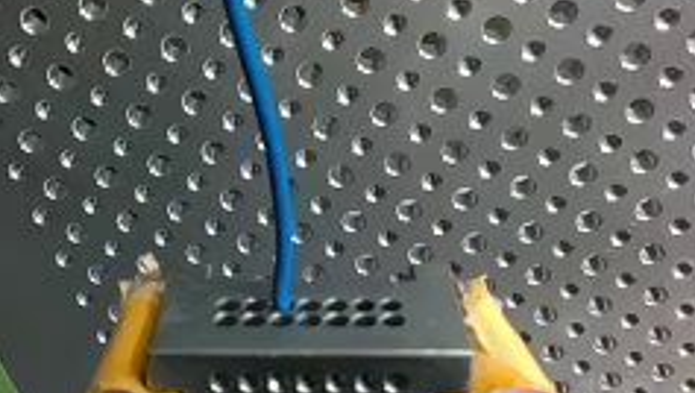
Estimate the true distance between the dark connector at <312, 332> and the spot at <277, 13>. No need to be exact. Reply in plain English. From the dark connector at <312, 332> to the spot at <277, 13> it is 180 millimetres.
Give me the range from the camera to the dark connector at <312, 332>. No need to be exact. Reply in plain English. Relative to the camera, the dark connector at <312, 332> sits at a depth of 113 millimetres.
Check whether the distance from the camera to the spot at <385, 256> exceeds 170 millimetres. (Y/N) Y
